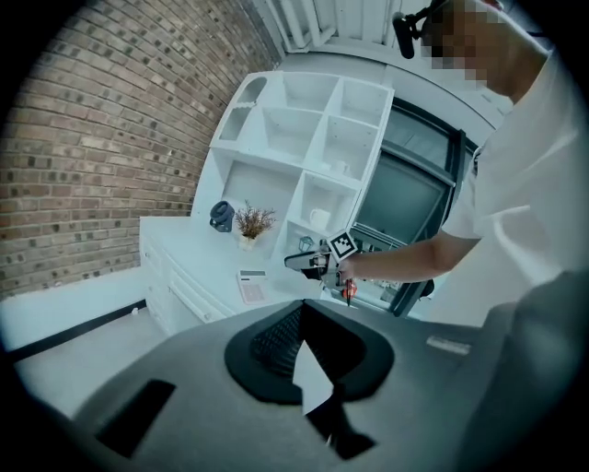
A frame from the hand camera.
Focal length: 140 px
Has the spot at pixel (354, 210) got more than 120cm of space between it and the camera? nope
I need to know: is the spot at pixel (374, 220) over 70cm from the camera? yep
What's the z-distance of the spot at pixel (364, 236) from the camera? 114.9cm or so.
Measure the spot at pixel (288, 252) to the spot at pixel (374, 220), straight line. I get 91.3cm.
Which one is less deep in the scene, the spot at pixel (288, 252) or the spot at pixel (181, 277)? It's the spot at pixel (181, 277).
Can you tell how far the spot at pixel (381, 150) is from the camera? It's roughly 105.8cm from the lens.
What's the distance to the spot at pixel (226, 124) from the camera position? About 73.3cm.
